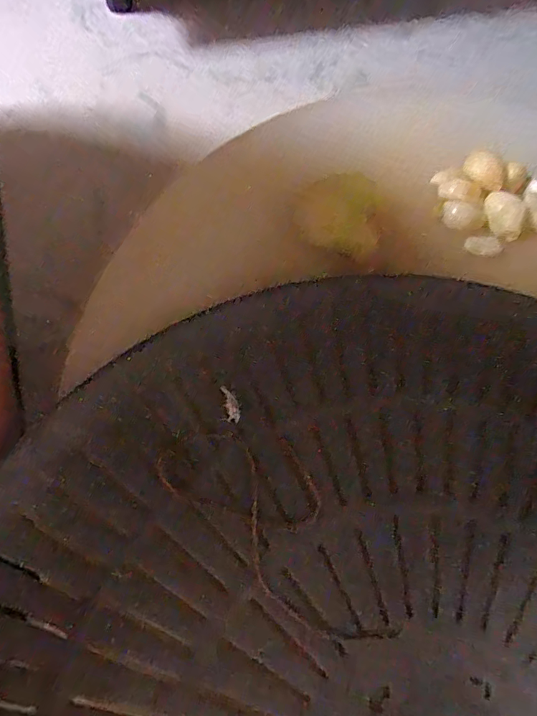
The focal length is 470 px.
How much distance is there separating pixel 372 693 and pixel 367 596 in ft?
0.118

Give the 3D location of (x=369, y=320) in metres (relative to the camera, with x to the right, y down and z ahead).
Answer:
(0.052, -0.019, 0.242)

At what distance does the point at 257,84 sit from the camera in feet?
1.298

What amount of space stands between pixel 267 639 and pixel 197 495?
0.067m

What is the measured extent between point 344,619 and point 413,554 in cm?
4.2

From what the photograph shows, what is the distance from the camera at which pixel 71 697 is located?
0.190 meters

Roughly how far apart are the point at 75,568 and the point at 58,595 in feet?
0.039

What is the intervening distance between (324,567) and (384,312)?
12.5 cm

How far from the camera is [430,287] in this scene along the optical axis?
0.809ft

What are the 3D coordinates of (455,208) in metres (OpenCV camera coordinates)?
(0.109, -0.088, 0.278)

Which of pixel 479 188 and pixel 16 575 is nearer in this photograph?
pixel 16 575

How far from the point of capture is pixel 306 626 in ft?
0.666

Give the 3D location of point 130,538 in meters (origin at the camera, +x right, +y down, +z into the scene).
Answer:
(-0.061, 0.080, 0.210)

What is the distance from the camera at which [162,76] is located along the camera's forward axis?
40.0 cm

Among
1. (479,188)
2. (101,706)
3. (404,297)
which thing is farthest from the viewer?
(479,188)

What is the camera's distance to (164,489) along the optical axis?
215 mm

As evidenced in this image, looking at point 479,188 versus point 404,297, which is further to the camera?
point 479,188

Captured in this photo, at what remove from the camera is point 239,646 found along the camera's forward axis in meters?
0.199

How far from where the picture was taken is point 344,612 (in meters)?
0.206

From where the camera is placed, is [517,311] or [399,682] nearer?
[399,682]

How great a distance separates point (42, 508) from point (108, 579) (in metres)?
0.042

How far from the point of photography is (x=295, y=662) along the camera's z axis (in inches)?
7.81

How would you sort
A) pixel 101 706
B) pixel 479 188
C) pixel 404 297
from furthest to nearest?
pixel 479 188, pixel 404 297, pixel 101 706
